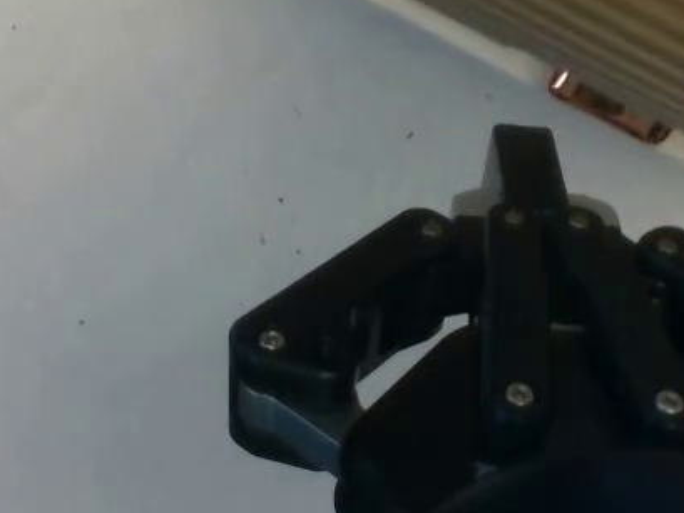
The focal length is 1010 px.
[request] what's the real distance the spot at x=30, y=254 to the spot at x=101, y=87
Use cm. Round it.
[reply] 10 centimetres
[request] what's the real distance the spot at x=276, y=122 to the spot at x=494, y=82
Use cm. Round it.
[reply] 10 centimetres
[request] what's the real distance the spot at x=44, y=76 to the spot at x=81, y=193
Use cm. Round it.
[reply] 6 centimetres
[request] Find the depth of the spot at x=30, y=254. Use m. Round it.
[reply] 0.53 metres
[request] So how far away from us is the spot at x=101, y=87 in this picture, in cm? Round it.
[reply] 48 centimetres
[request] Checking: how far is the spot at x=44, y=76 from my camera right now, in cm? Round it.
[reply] 48 centimetres
